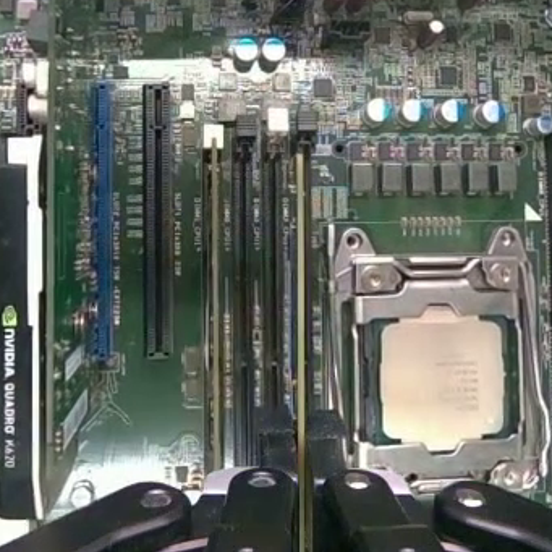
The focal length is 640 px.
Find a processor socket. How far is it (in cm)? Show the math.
Location: (441, 360)
Endpoints: (329, 358), (538, 358)
Apparent size = 538 - 329 = 209 px
Physical size ~ 7.5 cm
Depth = focal length * physical size / apparent size = 640 * 7.5 / 209 = 23.0 cm
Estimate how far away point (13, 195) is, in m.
0.147
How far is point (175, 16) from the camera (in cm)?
22.3
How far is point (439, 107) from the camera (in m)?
0.226
